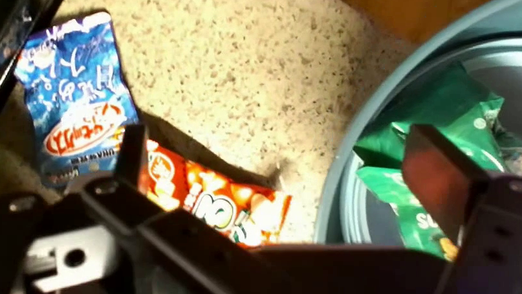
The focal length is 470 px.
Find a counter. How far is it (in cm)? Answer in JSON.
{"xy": [220, 4], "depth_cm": 35.5}
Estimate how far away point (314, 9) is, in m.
0.351
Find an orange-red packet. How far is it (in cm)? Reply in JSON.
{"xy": [220, 199], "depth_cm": 36.3}
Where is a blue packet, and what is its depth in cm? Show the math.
Pixel: (75, 89)
Opposite edges: (30, 114), (127, 86)
Apparent span = √((127 − 30)² + (114 − 86)²) = 101 px
True span ≈ 7.7 cm
Depth = focal length × true span / apparent span = 470 × 7.7 / 101 = 35.8 cm
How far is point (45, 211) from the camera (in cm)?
10.8
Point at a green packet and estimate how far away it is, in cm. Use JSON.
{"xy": [453, 111], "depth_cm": 25.9}
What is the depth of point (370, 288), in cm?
8.6
